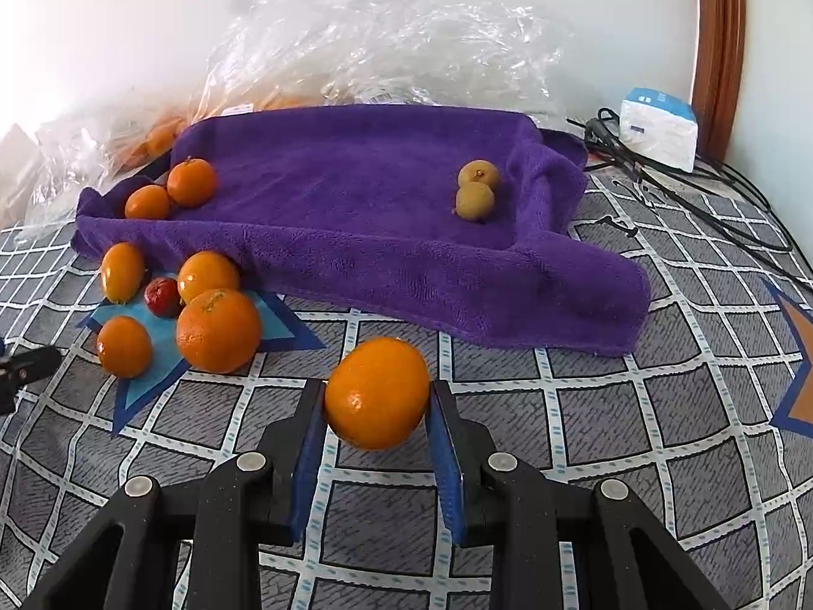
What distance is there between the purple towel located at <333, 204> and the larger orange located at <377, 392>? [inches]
6.9
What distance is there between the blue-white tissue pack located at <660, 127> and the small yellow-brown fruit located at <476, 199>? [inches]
10.2
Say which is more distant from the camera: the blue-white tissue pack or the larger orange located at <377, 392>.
blue-white tissue pack
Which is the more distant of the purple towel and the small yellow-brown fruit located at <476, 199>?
purple towel
